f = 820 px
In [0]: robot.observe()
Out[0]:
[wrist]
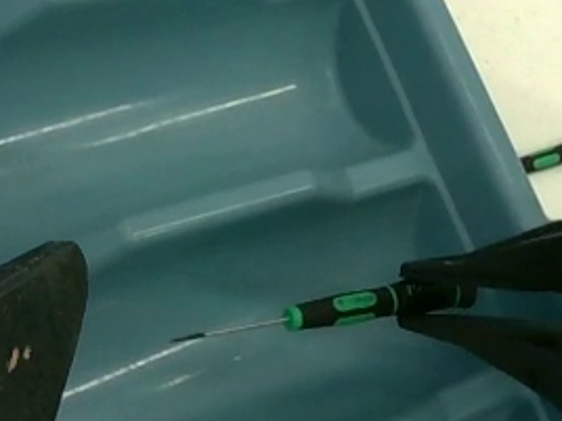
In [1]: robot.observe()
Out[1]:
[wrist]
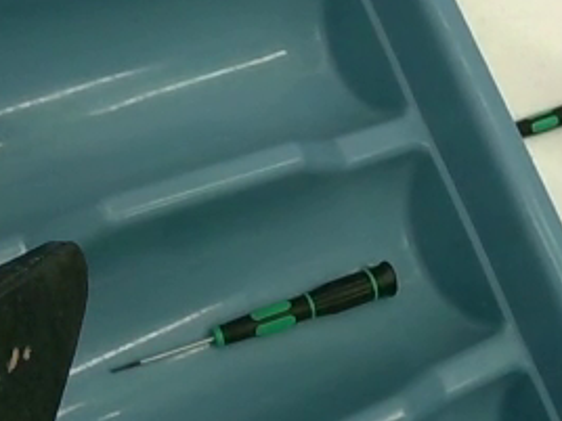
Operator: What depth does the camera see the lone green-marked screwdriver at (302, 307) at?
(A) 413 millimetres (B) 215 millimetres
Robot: (A)
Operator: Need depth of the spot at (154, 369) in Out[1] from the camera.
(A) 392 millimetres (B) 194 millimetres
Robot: (A)
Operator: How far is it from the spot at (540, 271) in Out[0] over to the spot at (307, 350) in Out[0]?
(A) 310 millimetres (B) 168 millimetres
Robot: (B)
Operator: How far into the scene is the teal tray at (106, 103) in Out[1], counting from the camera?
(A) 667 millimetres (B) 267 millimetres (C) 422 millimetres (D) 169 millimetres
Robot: (C)
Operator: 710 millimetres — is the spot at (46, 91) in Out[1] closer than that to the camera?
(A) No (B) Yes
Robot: (B)
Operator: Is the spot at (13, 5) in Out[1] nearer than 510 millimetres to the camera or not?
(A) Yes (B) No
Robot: (A)
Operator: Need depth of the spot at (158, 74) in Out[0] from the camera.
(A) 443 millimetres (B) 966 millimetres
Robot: (A)
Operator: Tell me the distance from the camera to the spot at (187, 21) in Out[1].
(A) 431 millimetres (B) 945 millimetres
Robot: (A)
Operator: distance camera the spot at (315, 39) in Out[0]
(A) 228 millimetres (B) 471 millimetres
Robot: (B)
